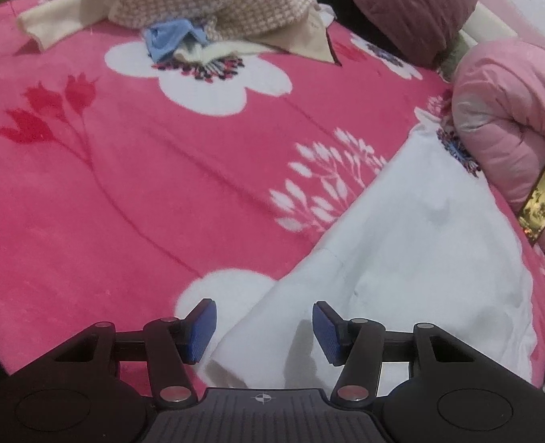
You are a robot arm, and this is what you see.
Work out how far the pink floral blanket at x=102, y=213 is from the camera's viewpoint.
7.0 inches

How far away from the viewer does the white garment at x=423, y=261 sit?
9.6 inches

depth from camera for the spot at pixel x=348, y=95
16.2 inches

